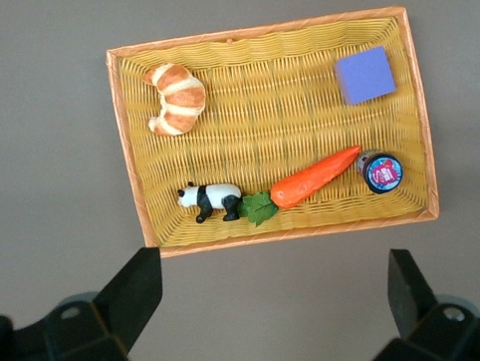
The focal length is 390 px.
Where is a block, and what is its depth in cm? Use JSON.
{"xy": [365, 77], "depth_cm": 49.5}
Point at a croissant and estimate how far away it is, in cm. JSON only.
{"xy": [181, 91], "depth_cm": 51.1}
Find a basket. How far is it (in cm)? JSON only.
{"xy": [277, 116], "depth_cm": 56.0}
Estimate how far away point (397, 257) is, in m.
0.139
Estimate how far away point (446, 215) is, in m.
0.571
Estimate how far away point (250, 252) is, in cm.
57.4
